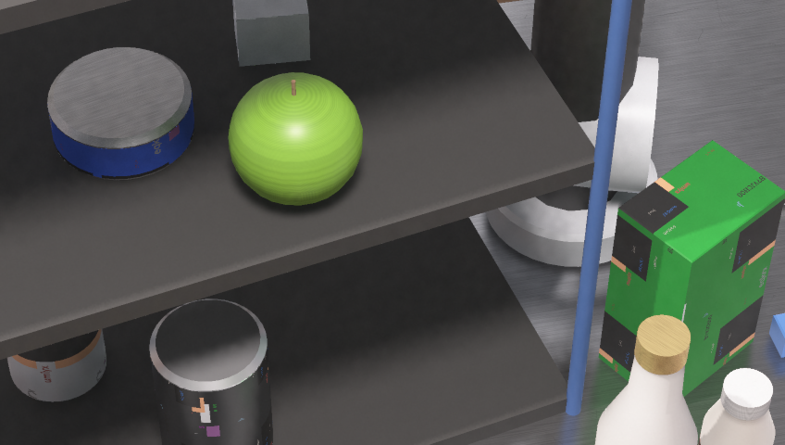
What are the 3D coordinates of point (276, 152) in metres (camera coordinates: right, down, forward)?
(-0.065, -0.039, 1.126)

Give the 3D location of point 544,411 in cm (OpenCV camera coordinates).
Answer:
(10.4, 12.9, 137.3)

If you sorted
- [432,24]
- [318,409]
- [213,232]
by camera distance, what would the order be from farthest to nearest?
[318,409] > [432,24] > [213,232]

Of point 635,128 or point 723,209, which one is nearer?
point 723,209

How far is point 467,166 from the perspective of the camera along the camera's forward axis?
47.14 inches

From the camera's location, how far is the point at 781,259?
4.850 feet

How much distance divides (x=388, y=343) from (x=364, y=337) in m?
0.018

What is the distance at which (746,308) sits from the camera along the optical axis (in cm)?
137.9

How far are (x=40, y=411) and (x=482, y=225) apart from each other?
35.7cm

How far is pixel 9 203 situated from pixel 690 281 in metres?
0.430

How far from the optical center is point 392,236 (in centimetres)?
117.5

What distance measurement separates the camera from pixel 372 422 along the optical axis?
53.47 inches

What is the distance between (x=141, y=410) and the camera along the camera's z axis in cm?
136.4

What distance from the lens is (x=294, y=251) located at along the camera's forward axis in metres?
1.151

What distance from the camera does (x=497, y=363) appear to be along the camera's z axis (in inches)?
54.81

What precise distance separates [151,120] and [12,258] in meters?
0.113

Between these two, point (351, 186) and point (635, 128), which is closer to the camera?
point (351, 186)
